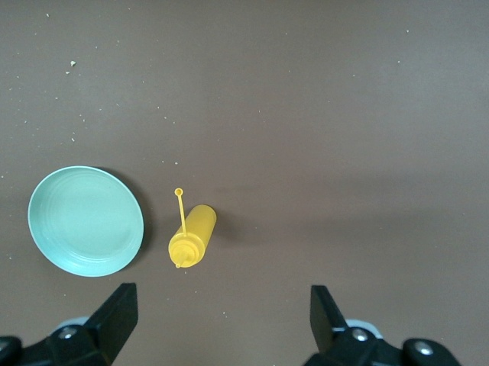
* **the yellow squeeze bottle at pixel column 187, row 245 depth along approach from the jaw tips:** 20.4 cm.
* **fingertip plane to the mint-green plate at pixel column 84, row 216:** 35.6 cm.
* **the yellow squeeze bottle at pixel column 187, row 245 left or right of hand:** Left.
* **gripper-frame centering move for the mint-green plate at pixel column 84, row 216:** Left by 27.2 cm, down by 3.9 cm.
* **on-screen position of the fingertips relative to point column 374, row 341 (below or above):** Above.
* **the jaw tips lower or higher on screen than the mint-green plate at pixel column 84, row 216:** Lower.
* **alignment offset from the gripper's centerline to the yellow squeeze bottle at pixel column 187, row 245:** Left by 6.1 cm, down by 4.1 cm.
